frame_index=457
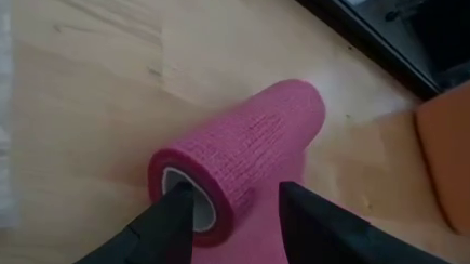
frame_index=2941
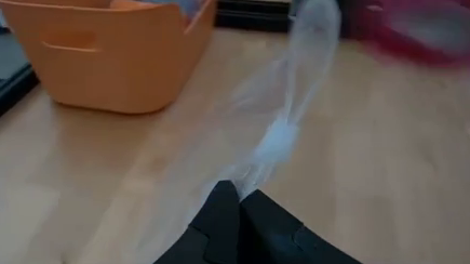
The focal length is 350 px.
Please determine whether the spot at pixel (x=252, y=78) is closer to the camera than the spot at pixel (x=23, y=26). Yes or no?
No.
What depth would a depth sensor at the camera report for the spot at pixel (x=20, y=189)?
27.9 cm.
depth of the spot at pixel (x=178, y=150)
32.6 cm.
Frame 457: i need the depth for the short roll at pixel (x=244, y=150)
12.4 cm.
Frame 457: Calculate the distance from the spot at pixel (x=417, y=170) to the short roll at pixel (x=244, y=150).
36.2 cm.
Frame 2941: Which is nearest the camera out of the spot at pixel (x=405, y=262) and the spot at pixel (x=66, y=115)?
The spot at pixel (x=405, y=262).
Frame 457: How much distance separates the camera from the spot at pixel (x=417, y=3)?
390.7 cm.
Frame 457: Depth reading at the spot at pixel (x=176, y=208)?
8.3 cm.
